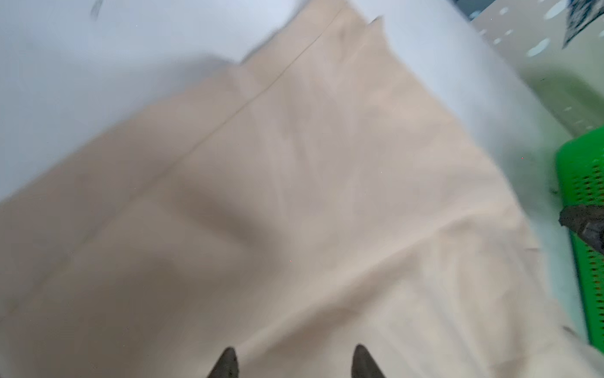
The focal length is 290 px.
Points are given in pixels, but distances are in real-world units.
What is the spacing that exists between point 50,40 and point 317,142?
134 millimetres

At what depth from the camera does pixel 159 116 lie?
142 mm

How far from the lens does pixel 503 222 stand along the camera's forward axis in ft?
0.703

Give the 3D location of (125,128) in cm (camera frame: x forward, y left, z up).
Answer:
(13.3, 8.2, 2.6)

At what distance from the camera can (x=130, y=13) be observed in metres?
0.146

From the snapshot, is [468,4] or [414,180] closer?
[414,180]

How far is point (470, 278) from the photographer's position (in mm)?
191

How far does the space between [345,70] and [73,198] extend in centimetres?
17.4

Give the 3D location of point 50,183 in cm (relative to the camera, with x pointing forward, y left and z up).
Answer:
(11.4, 10.1, 0.2)

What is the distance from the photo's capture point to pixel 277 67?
18.5 cm

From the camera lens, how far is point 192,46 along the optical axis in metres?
0.160

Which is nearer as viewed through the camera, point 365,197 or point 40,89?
point 40,89

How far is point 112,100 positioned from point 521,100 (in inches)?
19.60

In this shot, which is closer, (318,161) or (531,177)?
(318,161)

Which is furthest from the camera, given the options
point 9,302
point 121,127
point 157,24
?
point 157,24

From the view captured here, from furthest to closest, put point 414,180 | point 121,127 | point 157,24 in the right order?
point 414,180 → point 157,24 → point 121,127

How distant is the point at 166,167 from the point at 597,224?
0.268m

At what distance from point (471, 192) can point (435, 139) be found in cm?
4.0

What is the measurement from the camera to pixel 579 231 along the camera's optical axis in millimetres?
201

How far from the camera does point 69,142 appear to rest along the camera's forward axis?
0.396 ft

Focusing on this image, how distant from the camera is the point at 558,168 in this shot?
1.434 feet

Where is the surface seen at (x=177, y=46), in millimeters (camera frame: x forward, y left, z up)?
(156, 67, 71)

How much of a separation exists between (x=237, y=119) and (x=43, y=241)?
0.100 metres
